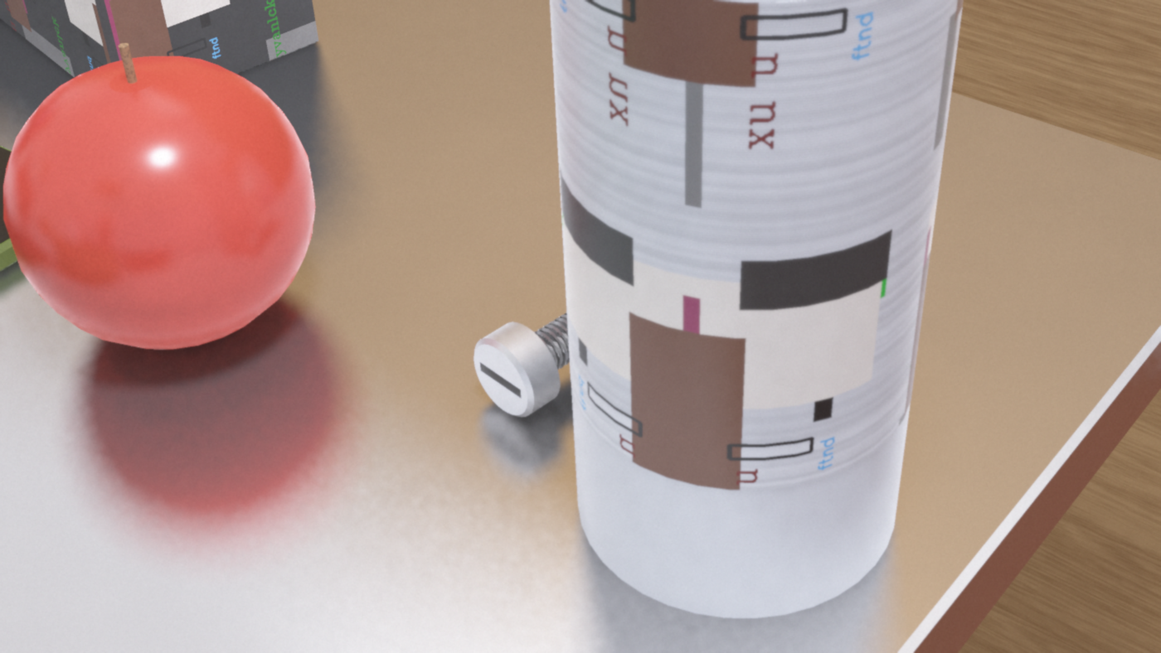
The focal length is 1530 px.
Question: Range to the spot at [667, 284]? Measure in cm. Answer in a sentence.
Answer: Looking through the camera, the spot at [667, 284] is about 28.6cm away.

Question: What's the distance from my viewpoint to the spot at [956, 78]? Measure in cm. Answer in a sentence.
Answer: Measured from the camera, the spot at [956, 78] is 60.7cm away.

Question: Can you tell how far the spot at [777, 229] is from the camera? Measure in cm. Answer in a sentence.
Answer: Relative to the camera, the spot at [777, 229] sits at a depth of 27.3cm.

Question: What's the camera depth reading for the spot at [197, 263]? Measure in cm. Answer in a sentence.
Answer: From where the picture was taken, the spot at [197, 263] is about 37.9cm away.

